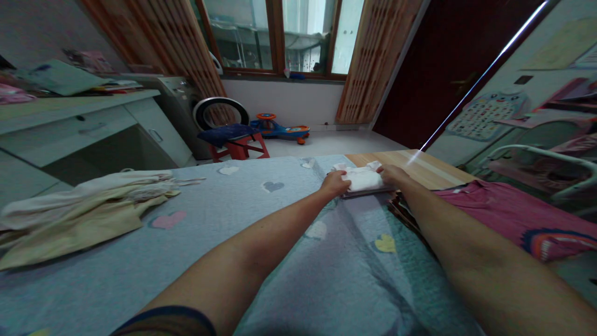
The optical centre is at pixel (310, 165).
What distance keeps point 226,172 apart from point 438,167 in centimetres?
89.6

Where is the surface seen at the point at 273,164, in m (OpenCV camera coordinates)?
(-0.164, -0.008, 0.645)

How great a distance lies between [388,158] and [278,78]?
1904 millimetres

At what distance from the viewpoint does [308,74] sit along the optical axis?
1.898m

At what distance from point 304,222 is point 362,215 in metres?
0.203

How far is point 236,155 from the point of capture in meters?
1.048

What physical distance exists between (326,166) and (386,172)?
23.8cm

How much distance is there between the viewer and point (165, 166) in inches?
40.22

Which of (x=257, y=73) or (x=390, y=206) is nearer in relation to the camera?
(x=390, y=206)

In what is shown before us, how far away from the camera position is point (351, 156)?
680mm

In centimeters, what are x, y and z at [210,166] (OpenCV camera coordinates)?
(-41.8, 0.7, 60.3)

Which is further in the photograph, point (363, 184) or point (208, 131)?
point (208, 131)

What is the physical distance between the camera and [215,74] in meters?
1.402

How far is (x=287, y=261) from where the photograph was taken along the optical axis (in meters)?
0.307

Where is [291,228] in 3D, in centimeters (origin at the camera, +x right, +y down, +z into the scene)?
(-3.2, 13.5, 23.4)

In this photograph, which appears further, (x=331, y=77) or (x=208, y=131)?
(x=331, y=77)

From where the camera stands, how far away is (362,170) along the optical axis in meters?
0.511

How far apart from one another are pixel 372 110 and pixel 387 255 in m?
2.587

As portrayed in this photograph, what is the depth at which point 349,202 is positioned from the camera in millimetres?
436

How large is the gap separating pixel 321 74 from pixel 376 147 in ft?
4.798

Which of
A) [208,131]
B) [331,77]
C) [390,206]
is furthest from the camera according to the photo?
[331,77]

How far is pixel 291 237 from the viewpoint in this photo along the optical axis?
0.771 ft

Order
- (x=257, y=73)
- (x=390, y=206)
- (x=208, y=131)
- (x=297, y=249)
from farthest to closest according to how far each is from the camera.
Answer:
(x=257, y=73)
(x=208, y=131)
(x=390, y=206)
(x=297, y=249)
